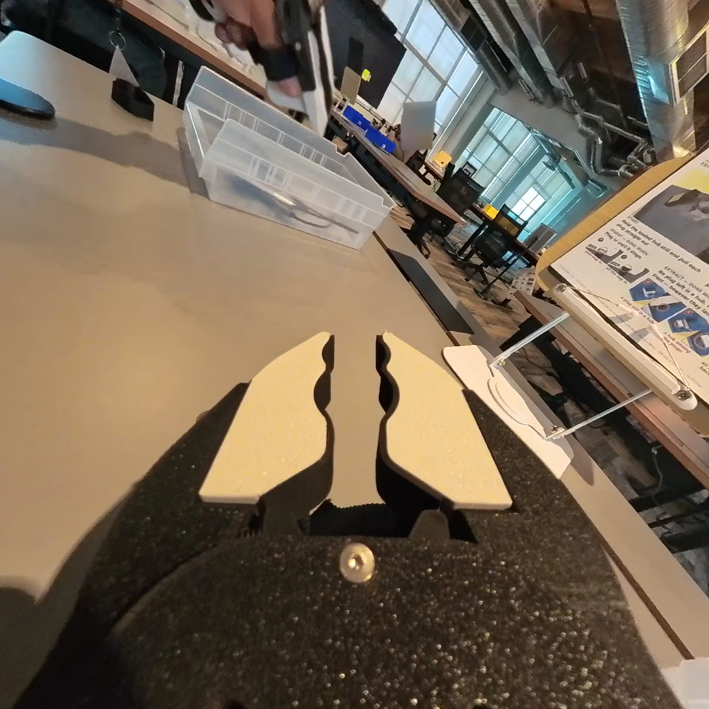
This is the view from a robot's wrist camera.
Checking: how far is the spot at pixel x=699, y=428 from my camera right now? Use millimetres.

I'd say 338 millimetres.

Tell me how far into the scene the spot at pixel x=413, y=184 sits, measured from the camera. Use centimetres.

243.3 centimetres.

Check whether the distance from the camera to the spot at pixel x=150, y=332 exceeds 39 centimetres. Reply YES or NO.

NO.

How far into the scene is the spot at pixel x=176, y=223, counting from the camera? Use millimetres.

It's roughly 326 millimetres from the lens.

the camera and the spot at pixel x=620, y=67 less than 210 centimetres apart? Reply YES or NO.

NO.

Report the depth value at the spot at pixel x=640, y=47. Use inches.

111.5 inches from the camera.

